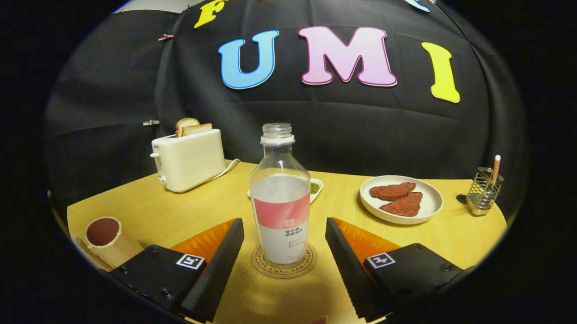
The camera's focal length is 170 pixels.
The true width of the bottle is 51mm.
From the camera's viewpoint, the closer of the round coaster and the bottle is the bottle.
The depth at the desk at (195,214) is 306mm.
